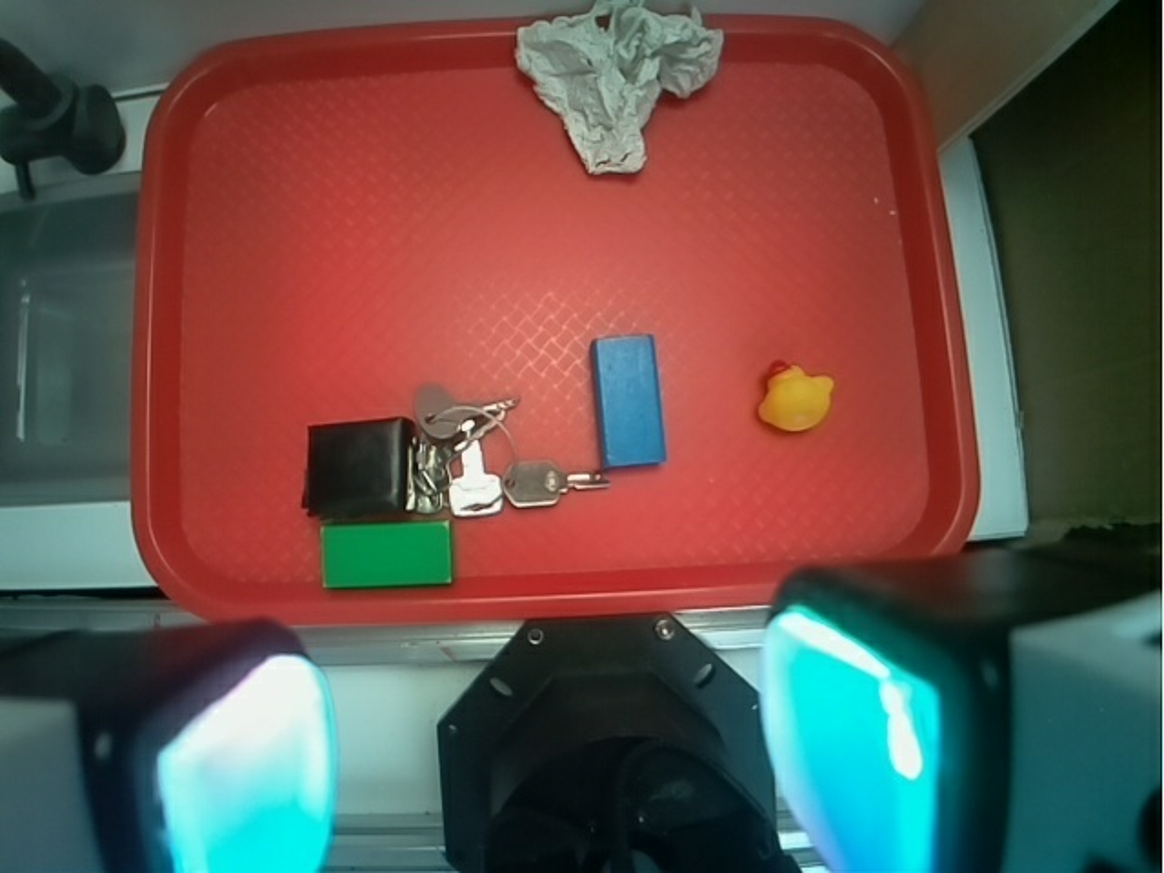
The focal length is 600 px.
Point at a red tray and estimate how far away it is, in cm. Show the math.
Pixel: (364, 202)
Edge pixels: (136, 333), (957, 303)
Apparent span = √((957 - 136)² + (333 - 303)²) = 822 px
True span ≈ 40.8 cm
Distance from the camera = focal length × true span / apparent span = 600 × 40.8 / 822 = 29.8 cm
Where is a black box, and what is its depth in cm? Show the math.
Pixel: (361, 464)
Edge pixels: (306, 472), (409, 466)
Apparent span = √((409 - 306)² + (472 - 466)²) = 103 px
True span ≈ 5.0 cm
Distance from the camera = focal length × true span / apparent span = 600 × 5.0 / 103 = 29.1 cm
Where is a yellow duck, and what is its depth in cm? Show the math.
Pixel: (799, 395)
Edge pixels: (764, 390), (828, 411)
Apparent span = √((828 - 764)² + (411 - 390)²) = 67 px
True span ≈ 3.1 cm
Distance from the camera = focal length × true span / apparent span = 600 × 3.1 / 67 = 27.8 cm
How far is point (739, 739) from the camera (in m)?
0.259
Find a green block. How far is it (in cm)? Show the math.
Pixel: (384, 553)
Edge pixels: (323, 558), (452, 552)
Apparent span = √((452 - 323)² + (558 - 552)²) = 129 px
True span ≈ 6.1 cm
Distance from the camera = focal length × true span / apparent span = 600 × 6.1 / 129 = 28.4 cm
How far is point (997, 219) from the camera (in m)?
0.301
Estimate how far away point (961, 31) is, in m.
0.259
